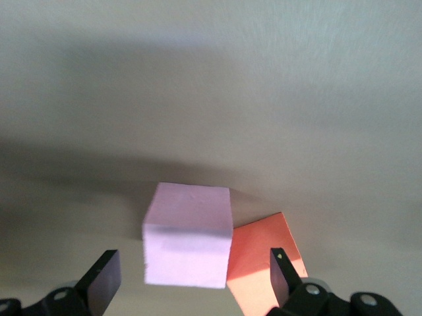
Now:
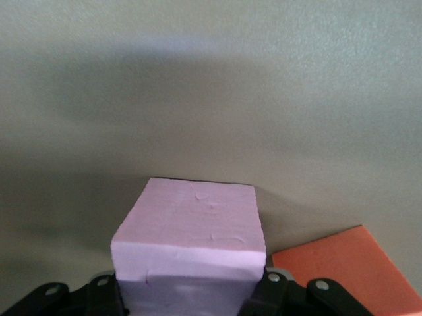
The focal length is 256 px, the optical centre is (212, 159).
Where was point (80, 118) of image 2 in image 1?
[87, 145]
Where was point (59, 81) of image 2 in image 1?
[72, 121]
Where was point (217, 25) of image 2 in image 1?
[179, 88]
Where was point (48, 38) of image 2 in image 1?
[65, 94]
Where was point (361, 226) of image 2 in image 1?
[280, 212]
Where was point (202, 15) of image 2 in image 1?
[169, 82]
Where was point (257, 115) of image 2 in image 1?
[208, 143]
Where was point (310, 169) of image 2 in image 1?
[244, 177]
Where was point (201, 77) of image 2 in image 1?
[170, 120]
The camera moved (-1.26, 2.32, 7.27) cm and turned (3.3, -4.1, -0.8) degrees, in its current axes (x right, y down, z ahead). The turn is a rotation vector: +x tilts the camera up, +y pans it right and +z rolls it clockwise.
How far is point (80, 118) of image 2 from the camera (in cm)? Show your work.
Match in image 1: (87, 145)
Lens distortion: small
With the camera's turn undone = (87, 145) rotated by (-3.3, 4.1, 0.8) degrees = (109, 158)
Shift in y = 158 - 118 = 40 px
Pixels from centre = 158 - 159 = -1 px
Depth = (focal length * move down - pixels from centre * move ahead) / shift = (256 * 2.32 - (-1) * 7.27) / 40 = (593.92 - (-7.27)) / 40 = 601.19 / 40 = 15.0 cm
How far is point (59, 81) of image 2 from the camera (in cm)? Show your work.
Match in image 1: (72, 121)
Lens distortion: small
With the camera's turn undone = (72, 121) rotated by (-3.3, 4.1, 0.8) degrees = (96, 135)
Shift in y = 135 - 81 = 54 px
Pixels from centre = 135 - 159 = -24 px
Depth = (focal length * move down - pixels from centre * move ahead) / shift = (256 * 2.32 - (-24) * 7.27) / 54 = (593.92 - (-174.48)) / 54 = 768.4 / 54 = 14.2 cm
